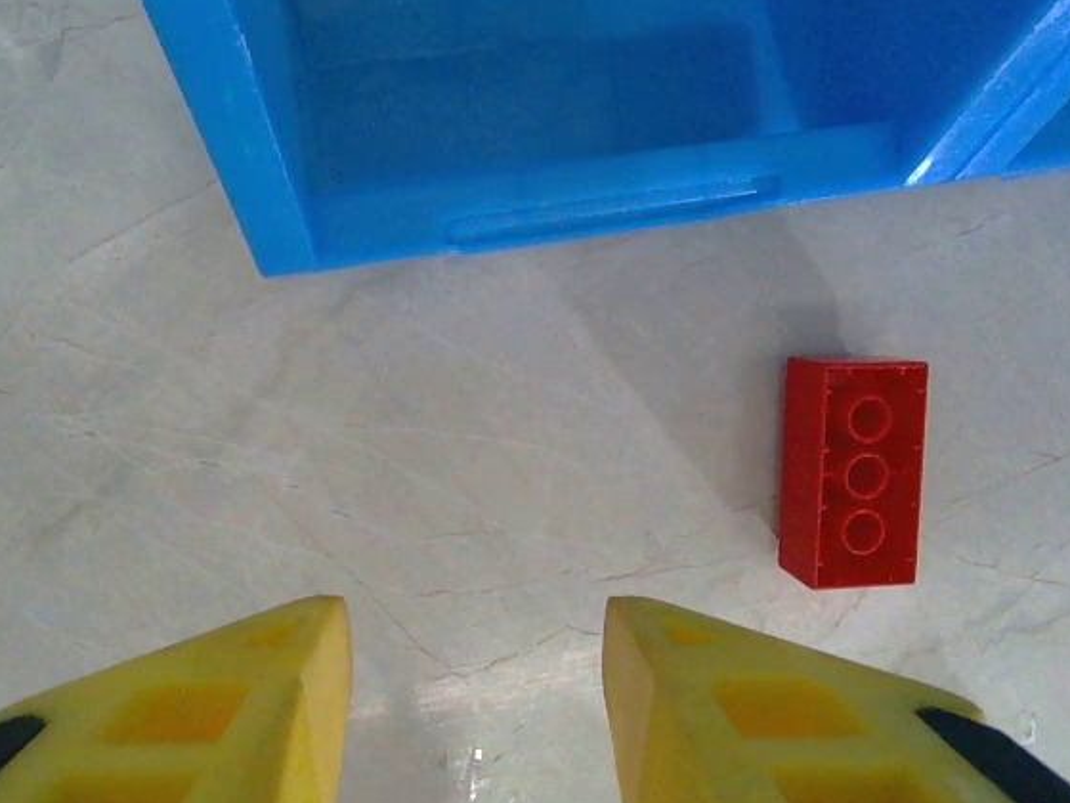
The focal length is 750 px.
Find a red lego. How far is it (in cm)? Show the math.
Location: (853, 413)
Edges: (845, 585), (857, 360)
Size in the image = √((857 - 845)² + (585 - 360)²) = 225 px
Real size ≈ 6.4 cm
Distance = focal length × real size / size in the image = 750 × 6.4 / 225 = 21.3 cm
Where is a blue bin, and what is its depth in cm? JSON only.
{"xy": [419, 73], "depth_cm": 20.4}
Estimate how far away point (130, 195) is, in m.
0.199
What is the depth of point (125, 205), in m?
0.199
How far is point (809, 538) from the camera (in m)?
0.211
